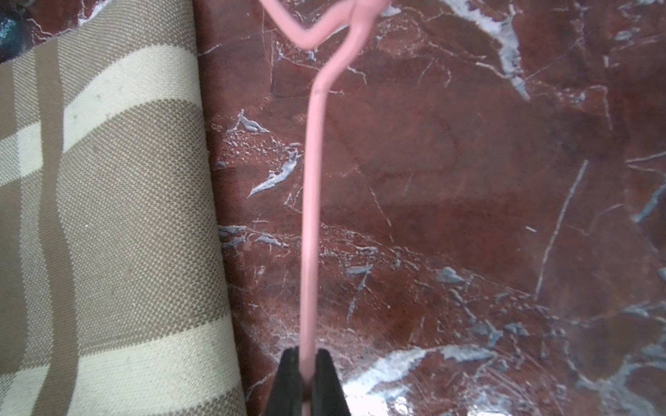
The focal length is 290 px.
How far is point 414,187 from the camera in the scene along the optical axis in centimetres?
15.1

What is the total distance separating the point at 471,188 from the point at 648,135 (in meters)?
0.070

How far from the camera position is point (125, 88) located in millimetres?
145

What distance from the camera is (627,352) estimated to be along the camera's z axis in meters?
0.133

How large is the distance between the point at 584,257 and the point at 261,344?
0.156m

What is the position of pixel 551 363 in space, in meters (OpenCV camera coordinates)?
(0.092, 0.061, 0.137)

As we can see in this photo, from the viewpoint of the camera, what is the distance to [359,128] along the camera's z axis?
0.518 ft

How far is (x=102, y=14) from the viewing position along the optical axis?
0.160m

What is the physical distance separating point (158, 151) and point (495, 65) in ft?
0.563

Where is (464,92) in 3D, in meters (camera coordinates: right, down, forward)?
(0.064, -0.053, 0.149)

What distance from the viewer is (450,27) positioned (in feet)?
0.501

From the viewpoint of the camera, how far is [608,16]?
0.141m

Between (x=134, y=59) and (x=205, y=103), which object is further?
(x=205, y=103)

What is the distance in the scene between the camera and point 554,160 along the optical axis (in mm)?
141

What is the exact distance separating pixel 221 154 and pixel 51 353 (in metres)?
0.143

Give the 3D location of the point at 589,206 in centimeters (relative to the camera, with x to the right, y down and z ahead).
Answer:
(10.9, -0.1, 13.8)

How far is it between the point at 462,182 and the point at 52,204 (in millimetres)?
230

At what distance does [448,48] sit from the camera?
15.2cm

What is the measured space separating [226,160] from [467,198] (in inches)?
5.23

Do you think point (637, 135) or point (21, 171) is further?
point (21, 171)

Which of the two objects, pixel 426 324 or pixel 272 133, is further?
pixel 272 133
